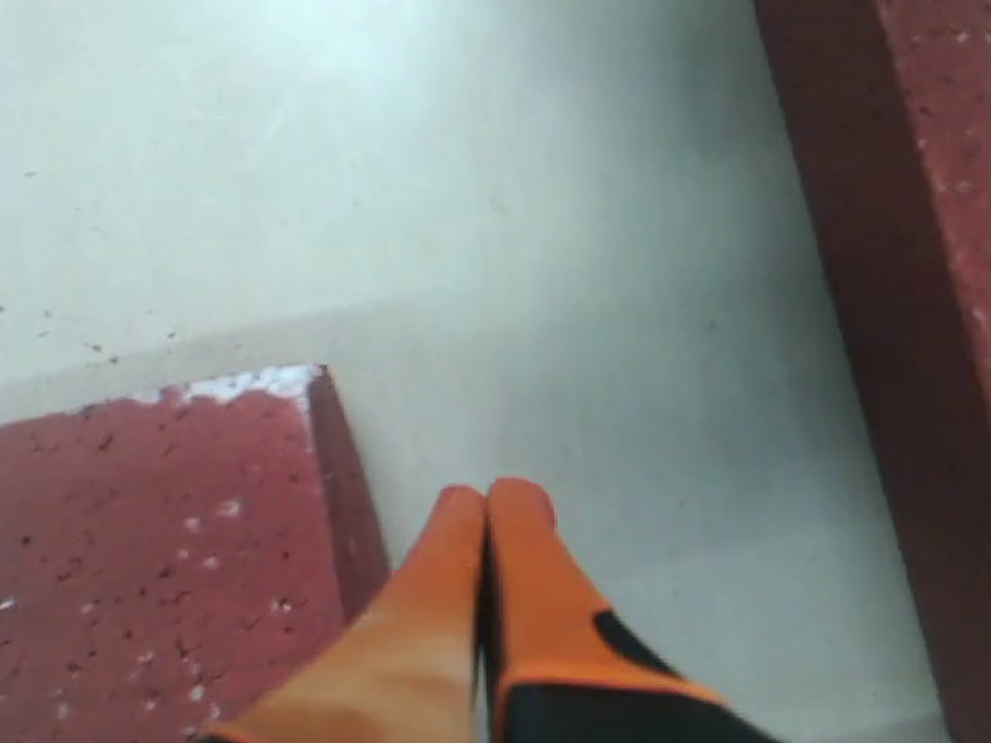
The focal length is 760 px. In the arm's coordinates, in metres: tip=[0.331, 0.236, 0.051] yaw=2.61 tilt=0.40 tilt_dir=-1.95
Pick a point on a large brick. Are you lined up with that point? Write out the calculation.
Large brick: pixel (883, 81)
Going straight down, the gripper lands at: (503, 481)
Error right in the picture ≈ 0.070 m
Error up in the picture ≈ 0.082 m
Picture right, in the arm's axes = (cos(yaw), sin(yaw)) = (cos(2.61), sin(2.61)) = (-0.862, 0.507)
Picture up, in the arm's axes = (-sin(yaw), cos(yaw)) = (-0.507, -0.862)
Move = error right × picture right + error up × picture up = 0.070 × (-0.862, 0.507) + 0.082 × (-0.507, -0.862) = (-0.102, -0.035) m
New position = tip + move = (0.331, 0.236) + (-0.102, -0.035) = (0.229, 0.201) m
Distance to move = √((-0.102)² + (-0.035)²) = 0.108 m
Lined up (within 0.02 m)? 0.108 ≥ 0.02, so no
